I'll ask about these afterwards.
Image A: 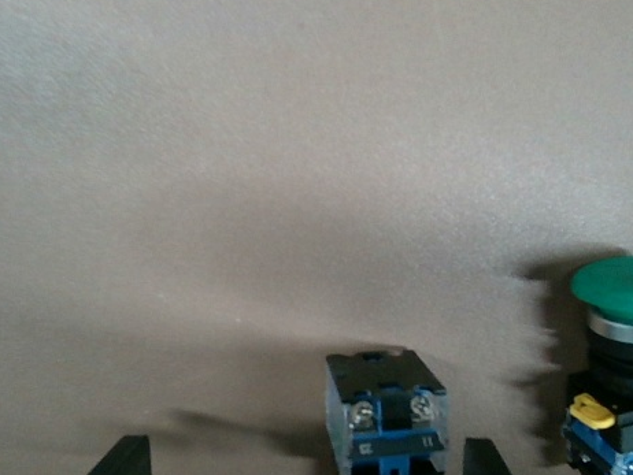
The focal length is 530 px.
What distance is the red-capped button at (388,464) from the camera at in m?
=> 0.140 meters
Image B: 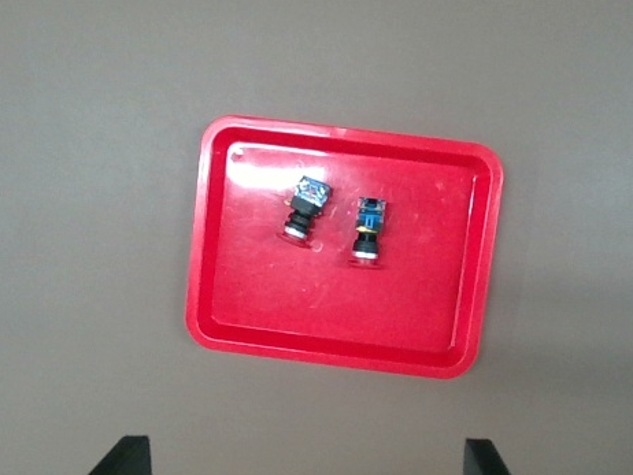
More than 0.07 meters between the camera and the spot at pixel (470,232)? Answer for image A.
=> yes
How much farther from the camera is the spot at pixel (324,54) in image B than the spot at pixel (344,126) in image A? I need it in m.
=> 0.452 meters
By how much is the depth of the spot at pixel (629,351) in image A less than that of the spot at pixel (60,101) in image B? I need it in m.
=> 0.484 meters
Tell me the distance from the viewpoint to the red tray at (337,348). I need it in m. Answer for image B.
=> 0.608 meters
